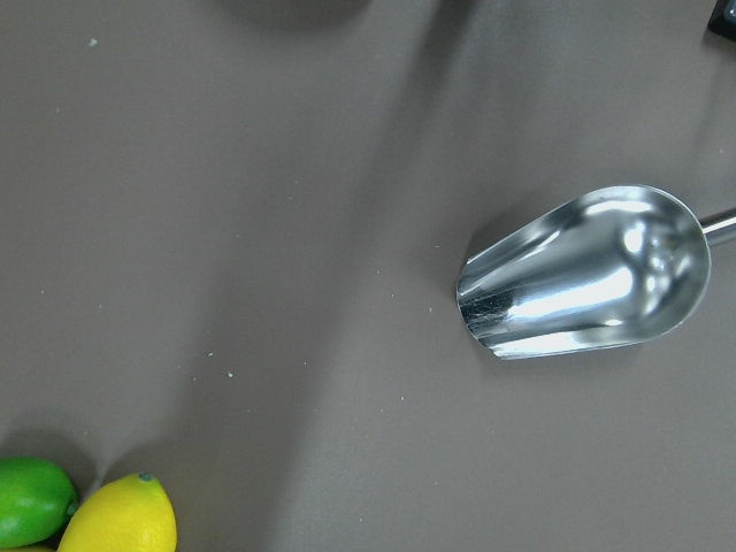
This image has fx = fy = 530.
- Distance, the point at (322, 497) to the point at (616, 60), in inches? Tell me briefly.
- Between the point at (322, 497) and the point at (616, 60), the distance is 14.0 in.
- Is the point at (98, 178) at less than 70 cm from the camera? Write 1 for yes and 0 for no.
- 1
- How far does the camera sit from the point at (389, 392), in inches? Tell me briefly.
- Measured from the camera, the point at (389, 392) is 14.1 in away.
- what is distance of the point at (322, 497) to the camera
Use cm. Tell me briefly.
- The distance from the camera to the point at (322, 497) is 35.9 cm.
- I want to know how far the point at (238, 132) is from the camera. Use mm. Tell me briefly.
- The point at (238, 132) has a depth from the camera of 362 mm.
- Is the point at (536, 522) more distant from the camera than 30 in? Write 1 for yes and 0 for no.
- 0
